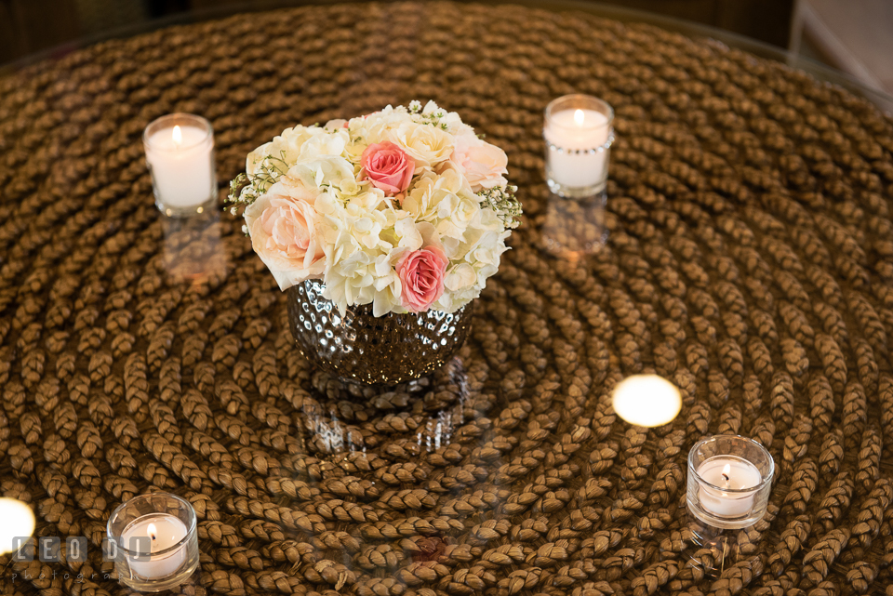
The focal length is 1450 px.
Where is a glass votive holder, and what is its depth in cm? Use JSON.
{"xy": [181, 164], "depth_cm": 112.2}
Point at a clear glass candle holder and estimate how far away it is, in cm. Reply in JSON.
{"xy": [578, 145], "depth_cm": 114.2}
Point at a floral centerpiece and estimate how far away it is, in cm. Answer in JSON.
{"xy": [380, 210], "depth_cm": 90.8}
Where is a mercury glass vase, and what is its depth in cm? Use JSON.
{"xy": [373, 337], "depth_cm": 95.6}
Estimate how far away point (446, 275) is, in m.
0.920
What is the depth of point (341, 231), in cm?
89.3
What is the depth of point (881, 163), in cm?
117.5
